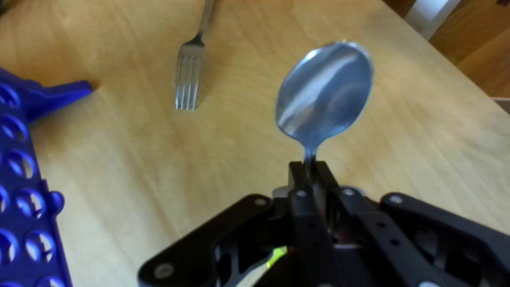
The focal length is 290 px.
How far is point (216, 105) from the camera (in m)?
0.31
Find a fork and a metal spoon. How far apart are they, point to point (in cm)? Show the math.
Fork: pixel (189, 72), depth ~ 31.0 cm
Metal spoon: pixel (324, 89), depth ~ 13.9 cm
Gap across the image ~ 11.6 cm
Depth gap = 31.0 - 13.9 = 17.1 cm
Total distance = sqrt(gap across the image**2 + depth gap**2) = sqrt(11.6**2 + 17.1**2) = 20.7 cm
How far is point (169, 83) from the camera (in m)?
0.33
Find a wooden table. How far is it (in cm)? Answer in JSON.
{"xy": [139, 159], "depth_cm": 30.4}
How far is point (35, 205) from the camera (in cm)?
23.1
